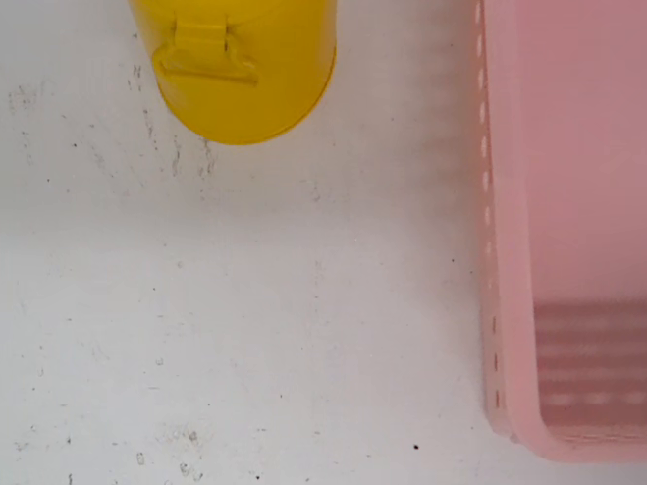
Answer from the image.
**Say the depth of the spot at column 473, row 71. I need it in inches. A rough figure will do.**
14 in

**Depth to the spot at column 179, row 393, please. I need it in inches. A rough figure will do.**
12 in

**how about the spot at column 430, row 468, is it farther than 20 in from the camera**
No

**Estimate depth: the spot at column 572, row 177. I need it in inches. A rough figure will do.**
13 in

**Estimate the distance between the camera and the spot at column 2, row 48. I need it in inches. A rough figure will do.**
14 in

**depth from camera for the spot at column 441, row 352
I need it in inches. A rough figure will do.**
12 in

